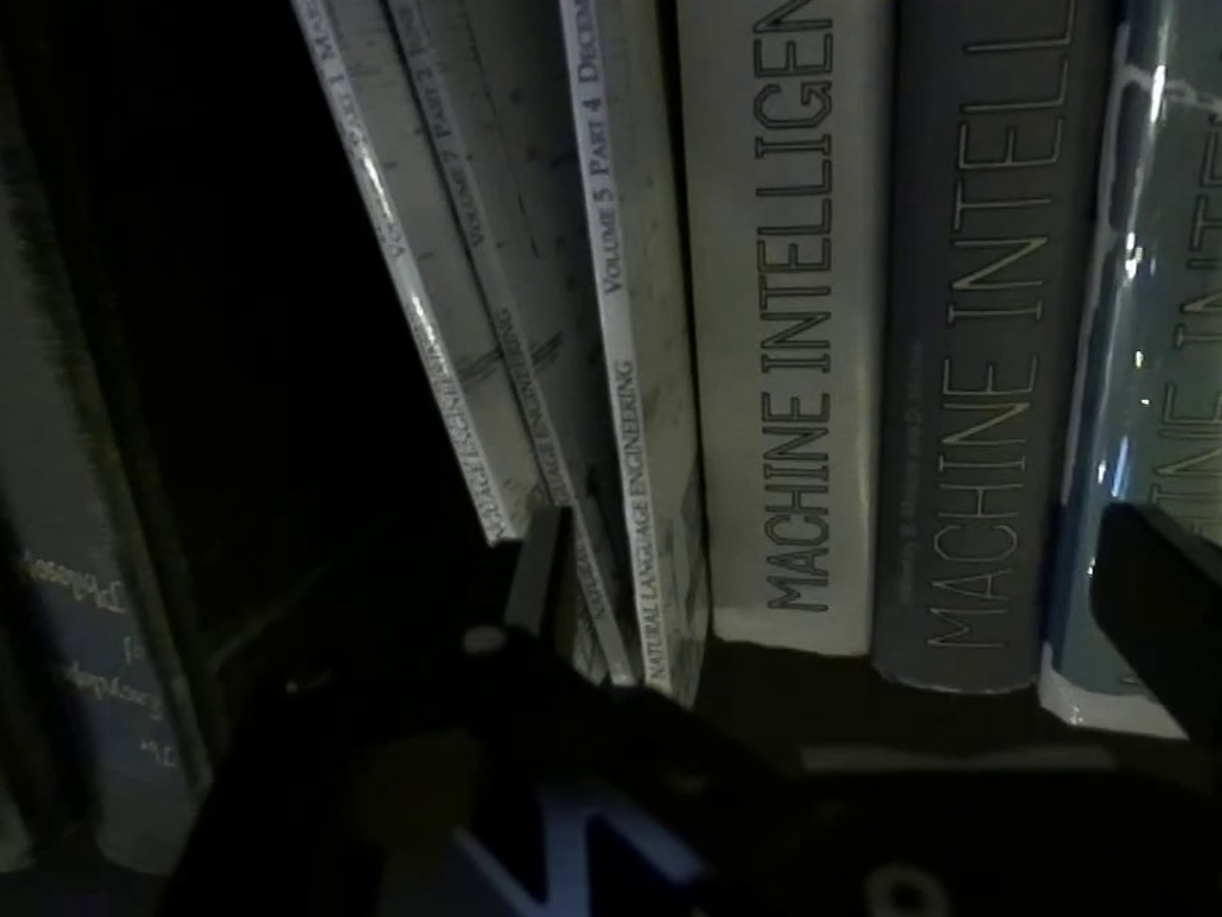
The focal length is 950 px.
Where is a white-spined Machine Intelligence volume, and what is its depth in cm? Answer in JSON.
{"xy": [789, 332], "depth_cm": 20.8}
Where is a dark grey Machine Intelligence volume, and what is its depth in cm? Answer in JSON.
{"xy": [988, 332], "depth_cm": 19.5}
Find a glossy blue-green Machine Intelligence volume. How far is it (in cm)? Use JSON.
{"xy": [1210, 332], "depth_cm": 18.5}
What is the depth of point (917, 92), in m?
0.18
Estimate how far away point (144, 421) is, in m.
0.18
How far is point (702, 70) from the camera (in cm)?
18.9
